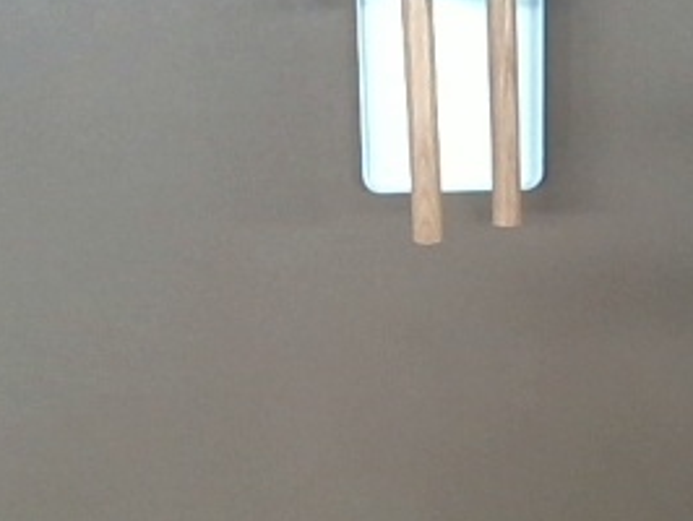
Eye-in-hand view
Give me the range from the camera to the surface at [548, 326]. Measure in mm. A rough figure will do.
620mm.
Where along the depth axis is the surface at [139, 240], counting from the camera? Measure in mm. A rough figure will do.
631mm.
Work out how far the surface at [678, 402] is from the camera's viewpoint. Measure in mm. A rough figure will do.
624mm.
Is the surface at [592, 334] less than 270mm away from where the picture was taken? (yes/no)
No.
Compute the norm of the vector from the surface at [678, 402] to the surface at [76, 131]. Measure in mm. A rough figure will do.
406mm.
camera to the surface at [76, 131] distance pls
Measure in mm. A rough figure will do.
617mm.
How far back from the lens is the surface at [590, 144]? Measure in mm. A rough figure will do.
588mm.
